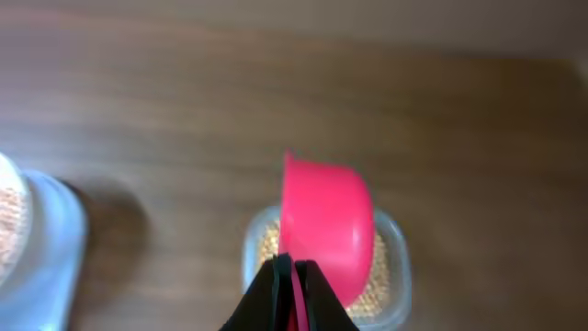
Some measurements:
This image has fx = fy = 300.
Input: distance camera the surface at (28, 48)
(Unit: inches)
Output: 16.3 in.
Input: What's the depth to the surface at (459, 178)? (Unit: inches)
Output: 16.7 in.
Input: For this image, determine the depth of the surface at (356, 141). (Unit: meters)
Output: 0.425 m.
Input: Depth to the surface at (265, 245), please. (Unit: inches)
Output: 12.0 in.
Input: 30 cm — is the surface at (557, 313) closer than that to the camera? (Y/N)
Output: N.
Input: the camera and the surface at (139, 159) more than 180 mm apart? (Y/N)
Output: Y.
